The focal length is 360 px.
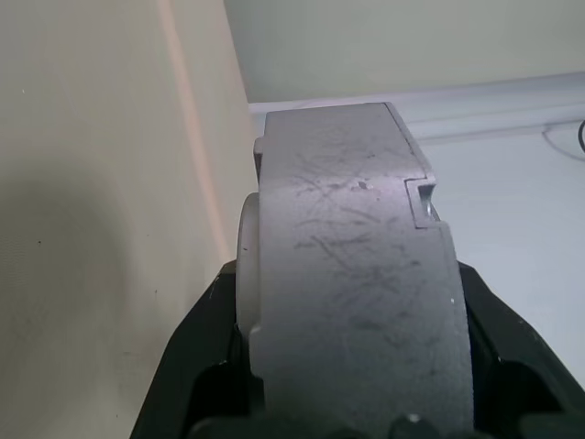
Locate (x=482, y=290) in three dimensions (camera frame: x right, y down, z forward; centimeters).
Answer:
(4.0, 1.5, 7.5)

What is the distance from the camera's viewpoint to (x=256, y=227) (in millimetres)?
71

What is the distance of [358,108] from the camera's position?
0.089 meters

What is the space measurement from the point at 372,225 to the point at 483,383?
1.30 inches

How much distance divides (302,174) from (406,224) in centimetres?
2.2

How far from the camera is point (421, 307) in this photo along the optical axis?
0.197 ft

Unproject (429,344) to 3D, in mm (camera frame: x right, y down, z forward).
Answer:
(22, 20, 59)

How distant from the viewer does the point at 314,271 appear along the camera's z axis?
62 mm

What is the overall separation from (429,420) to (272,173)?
0.050 metres

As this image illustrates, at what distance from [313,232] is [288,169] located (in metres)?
0.016

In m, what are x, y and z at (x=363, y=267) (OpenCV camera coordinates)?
(0.012, 0.008, 0.062)

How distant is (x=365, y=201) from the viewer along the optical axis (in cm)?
6.7

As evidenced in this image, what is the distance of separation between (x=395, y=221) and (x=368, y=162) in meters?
0.015

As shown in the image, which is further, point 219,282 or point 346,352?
point 219,282

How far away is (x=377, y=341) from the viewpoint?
58 mm

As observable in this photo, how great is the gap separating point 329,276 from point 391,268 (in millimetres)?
11

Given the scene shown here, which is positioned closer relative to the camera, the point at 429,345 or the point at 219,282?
the point at 429,345

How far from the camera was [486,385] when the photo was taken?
61mm

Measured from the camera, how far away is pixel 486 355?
6.1 centimetres

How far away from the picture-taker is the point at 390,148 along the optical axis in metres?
0.076
